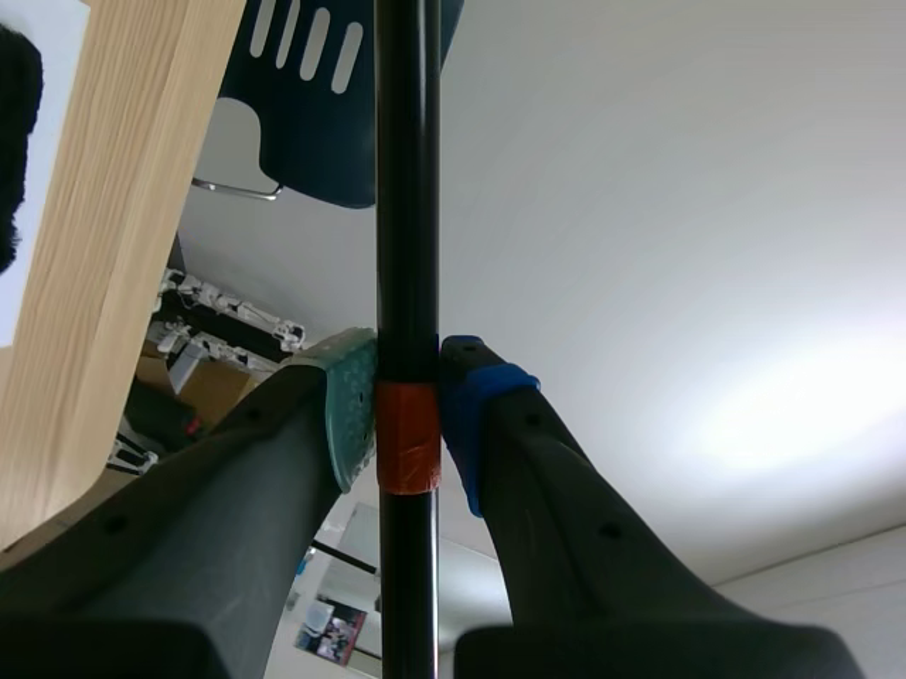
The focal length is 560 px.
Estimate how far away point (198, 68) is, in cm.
42.3
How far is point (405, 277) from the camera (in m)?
0.112
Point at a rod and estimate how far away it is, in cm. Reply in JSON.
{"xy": [406, 24], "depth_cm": 10.5}
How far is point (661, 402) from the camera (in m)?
1.649
